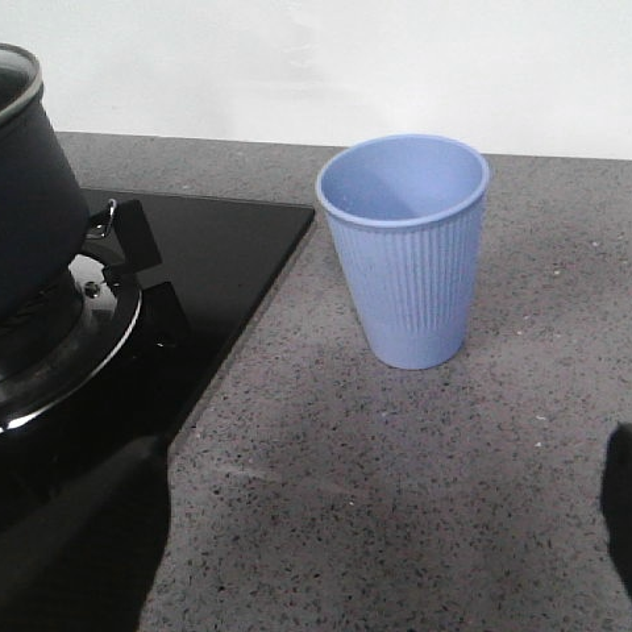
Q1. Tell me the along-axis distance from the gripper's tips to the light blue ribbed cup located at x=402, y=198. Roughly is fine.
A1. 25 centimetres

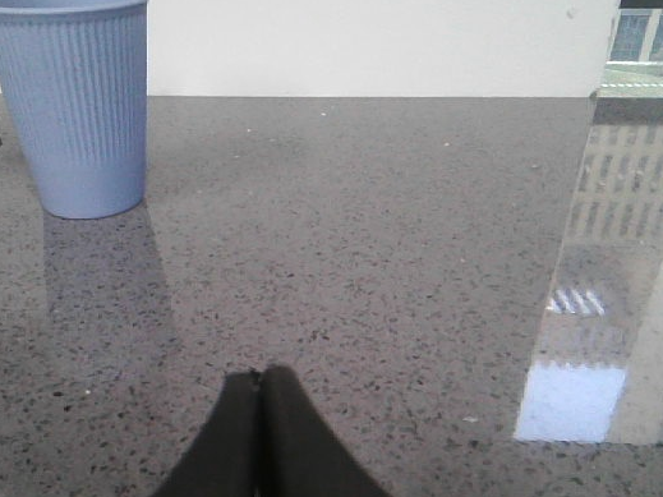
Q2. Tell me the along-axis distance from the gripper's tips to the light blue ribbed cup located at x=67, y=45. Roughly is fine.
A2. 19 centimetres

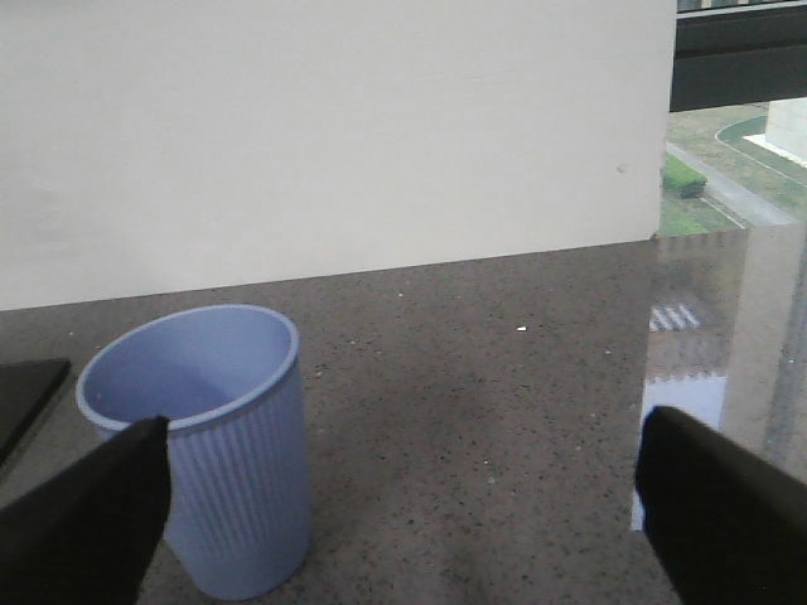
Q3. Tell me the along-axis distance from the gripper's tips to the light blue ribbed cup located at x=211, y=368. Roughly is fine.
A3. 16 centimetres

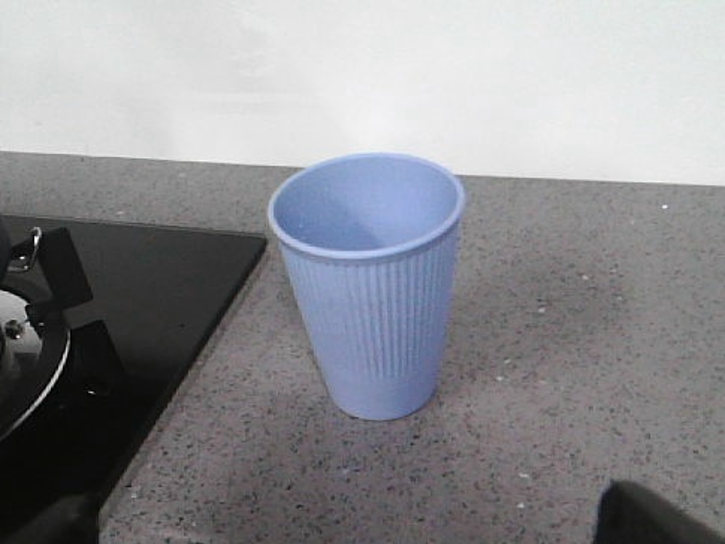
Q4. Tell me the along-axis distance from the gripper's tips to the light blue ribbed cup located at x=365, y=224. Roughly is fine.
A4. 24 centimetres

